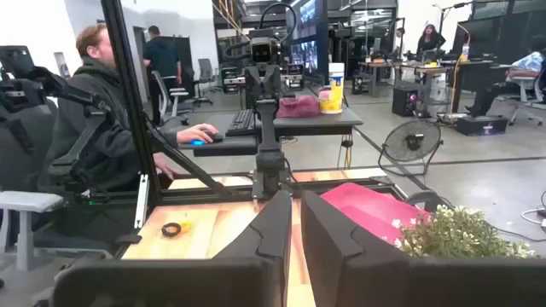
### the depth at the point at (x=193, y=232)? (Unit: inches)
approx. 28 in

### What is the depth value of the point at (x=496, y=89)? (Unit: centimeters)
approx. 387 cm

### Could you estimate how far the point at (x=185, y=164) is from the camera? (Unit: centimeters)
approx. 81 cm

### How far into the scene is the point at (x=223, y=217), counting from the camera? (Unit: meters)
approx. 0.77 m

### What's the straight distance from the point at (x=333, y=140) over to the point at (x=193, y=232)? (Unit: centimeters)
approx. 346 cm

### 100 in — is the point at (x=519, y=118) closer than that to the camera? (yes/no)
no

